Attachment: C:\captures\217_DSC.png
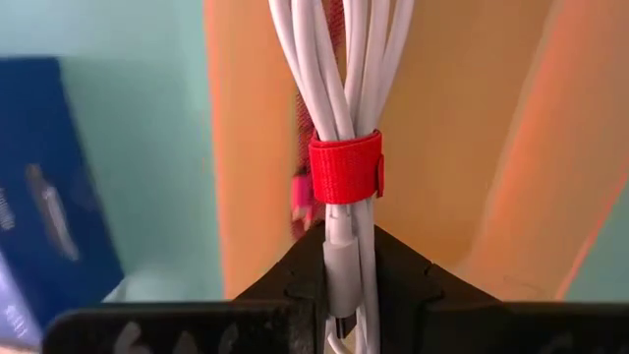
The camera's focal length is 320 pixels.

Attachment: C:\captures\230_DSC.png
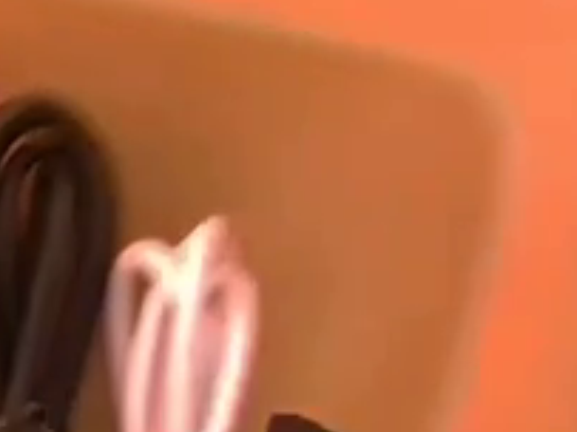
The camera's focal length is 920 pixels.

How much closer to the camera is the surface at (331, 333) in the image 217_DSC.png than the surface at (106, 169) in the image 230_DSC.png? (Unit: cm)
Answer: 6.7 centimetres
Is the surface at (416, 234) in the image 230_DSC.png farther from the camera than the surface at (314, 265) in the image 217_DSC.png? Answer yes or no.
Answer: Yes
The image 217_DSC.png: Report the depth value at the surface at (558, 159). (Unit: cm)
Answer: 15.8 centimetres
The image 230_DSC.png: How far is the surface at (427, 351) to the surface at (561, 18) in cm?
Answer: 6.4 centimetres
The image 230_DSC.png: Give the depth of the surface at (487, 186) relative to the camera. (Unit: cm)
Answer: 17.8 centimetres
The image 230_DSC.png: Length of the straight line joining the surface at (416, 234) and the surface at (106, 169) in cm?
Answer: 5.9 centimetres
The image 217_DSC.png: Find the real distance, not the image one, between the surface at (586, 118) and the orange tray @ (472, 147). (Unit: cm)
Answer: 5.2 centimetres
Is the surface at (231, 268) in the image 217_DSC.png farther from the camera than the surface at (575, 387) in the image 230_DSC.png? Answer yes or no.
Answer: Yes
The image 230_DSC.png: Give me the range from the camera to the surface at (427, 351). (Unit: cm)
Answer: 17.6 centimetres
